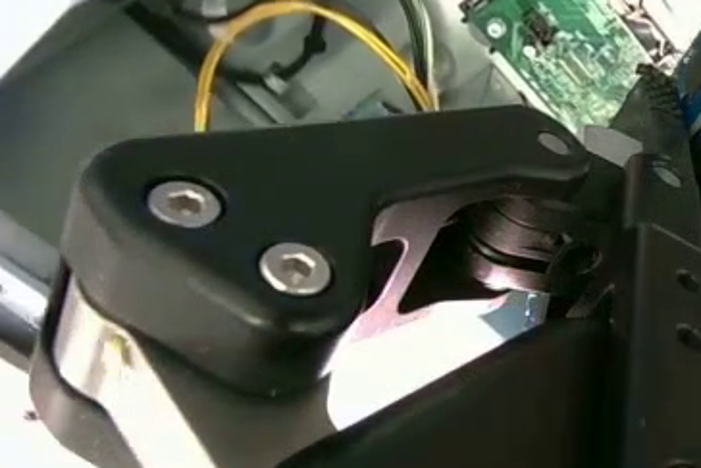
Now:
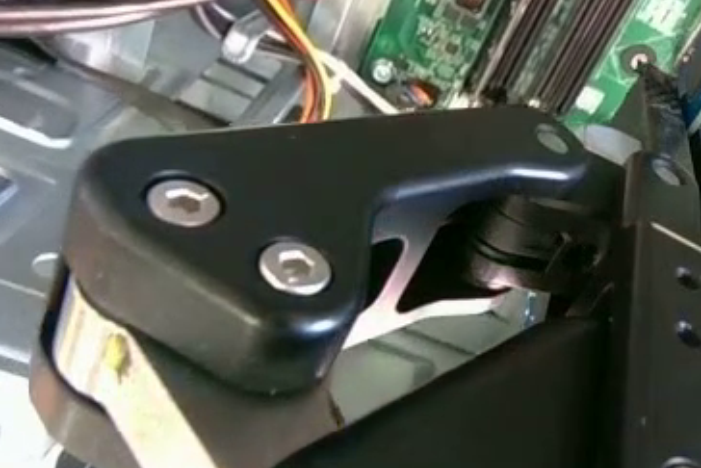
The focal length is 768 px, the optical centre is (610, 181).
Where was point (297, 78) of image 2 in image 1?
out of view
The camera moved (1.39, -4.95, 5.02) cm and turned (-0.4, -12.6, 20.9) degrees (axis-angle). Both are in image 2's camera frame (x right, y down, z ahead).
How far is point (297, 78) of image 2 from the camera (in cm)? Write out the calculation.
Match in image 1: out of view, so can't triangulate
Depth by eye ≈ 23.2 cm
